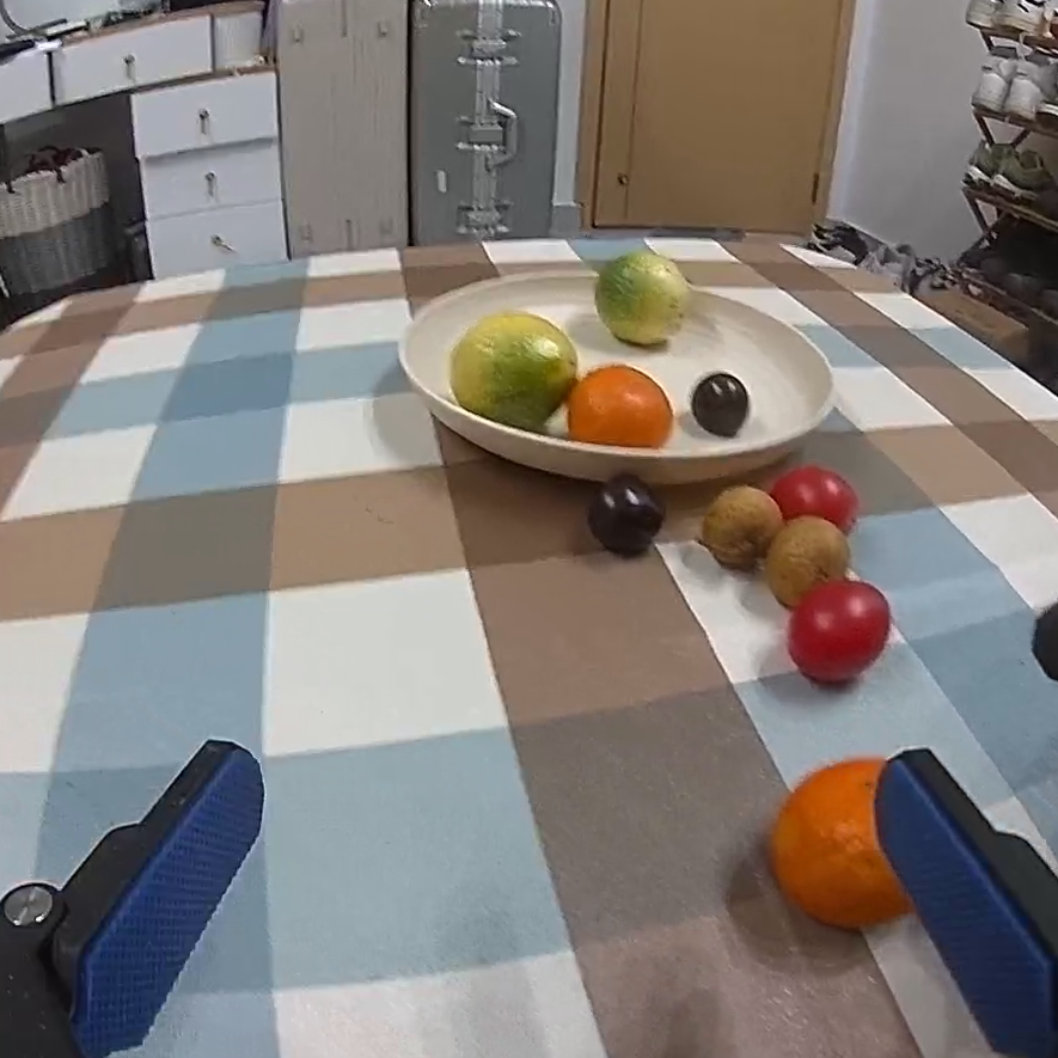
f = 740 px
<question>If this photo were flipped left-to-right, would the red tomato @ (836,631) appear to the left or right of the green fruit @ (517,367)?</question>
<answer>Left.</answer>
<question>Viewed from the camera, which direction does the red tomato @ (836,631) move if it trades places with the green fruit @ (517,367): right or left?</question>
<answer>Left.</answer>
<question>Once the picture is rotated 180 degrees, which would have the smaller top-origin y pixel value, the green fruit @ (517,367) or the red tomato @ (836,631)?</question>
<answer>The red tomato.</answer>
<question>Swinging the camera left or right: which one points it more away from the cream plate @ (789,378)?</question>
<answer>Left.</answer>
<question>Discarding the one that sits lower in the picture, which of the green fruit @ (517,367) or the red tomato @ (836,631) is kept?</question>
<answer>The green fruit.</answer>
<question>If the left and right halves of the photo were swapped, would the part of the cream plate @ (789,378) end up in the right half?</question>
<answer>No.</answer>
